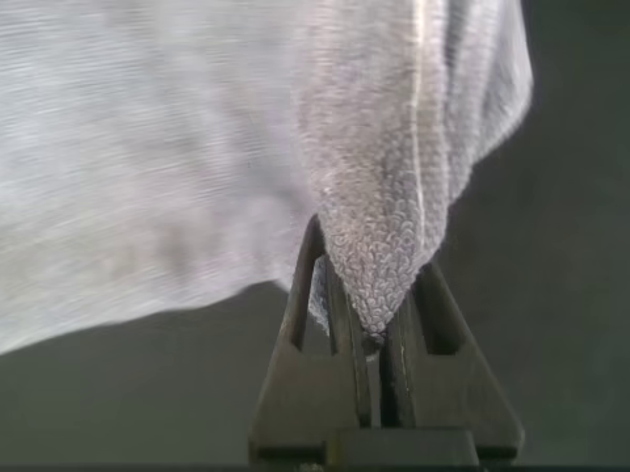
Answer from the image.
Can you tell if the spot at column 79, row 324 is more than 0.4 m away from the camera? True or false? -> false
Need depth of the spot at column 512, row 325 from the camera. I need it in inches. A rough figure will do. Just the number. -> 10
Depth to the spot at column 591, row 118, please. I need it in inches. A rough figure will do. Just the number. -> 9
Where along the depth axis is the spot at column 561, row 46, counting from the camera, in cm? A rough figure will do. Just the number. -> 21
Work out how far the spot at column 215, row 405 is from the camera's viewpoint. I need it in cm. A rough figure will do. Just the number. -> 23
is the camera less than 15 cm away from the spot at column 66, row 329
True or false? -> false
